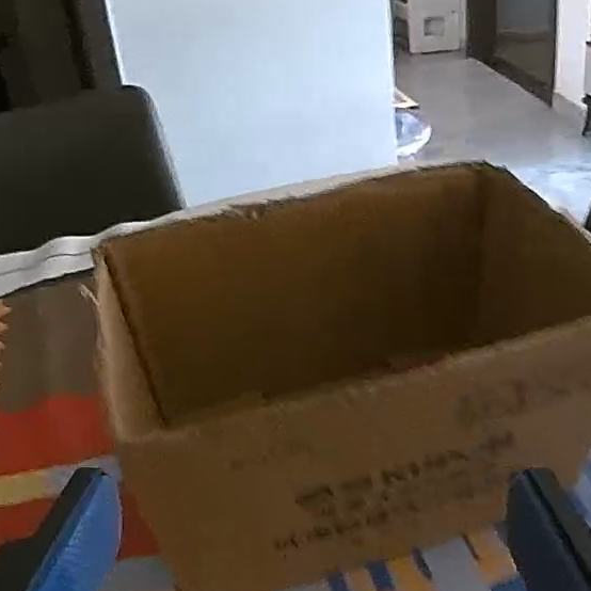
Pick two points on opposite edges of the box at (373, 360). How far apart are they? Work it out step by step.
True span ~ 20.0 cm
Endpoints: (333, 188), (417, 547)
Span in pixels = sqrt((417 - 333)**2 + (547 - 188)**2) = 369 px
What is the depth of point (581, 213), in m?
2.018
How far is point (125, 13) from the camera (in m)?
1.214
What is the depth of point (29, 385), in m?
0.484
